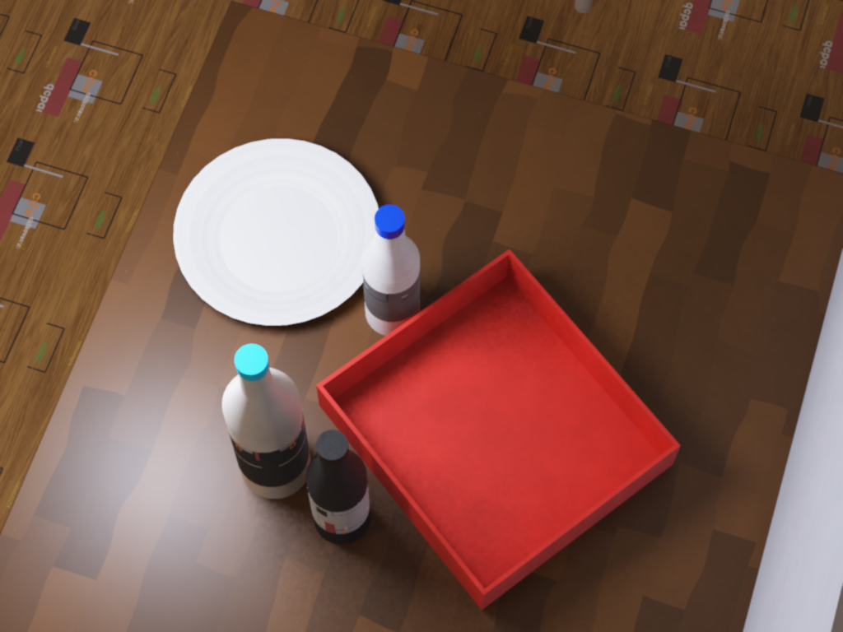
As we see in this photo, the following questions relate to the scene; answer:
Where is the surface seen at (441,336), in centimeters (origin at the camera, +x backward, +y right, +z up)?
(-197.7, 2.2, -2.3)

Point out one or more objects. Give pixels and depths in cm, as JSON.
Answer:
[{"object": "plate", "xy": [275, 231], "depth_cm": 202.6}]

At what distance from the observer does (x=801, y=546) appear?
1573mm

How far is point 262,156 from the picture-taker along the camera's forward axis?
2.048 meters

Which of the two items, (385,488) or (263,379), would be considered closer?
(263,379)

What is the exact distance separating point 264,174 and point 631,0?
109.5 cm

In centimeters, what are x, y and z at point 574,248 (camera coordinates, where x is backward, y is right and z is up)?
(-202.3, 17.1, 7.6)

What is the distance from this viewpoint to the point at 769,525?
1896 mm

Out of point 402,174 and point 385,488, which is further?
point 402,174

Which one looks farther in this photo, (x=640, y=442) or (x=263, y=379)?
(x=640, y=442)

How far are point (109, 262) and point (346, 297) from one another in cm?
88.1

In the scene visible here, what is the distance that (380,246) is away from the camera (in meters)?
1.811

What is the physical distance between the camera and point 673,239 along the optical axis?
6.649 feet

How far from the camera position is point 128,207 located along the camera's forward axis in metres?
2.795

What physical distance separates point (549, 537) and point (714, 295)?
33.8 cm

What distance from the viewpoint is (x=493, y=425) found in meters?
1.936

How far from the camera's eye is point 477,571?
73.73 inches

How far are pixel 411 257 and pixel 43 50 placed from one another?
1273mm
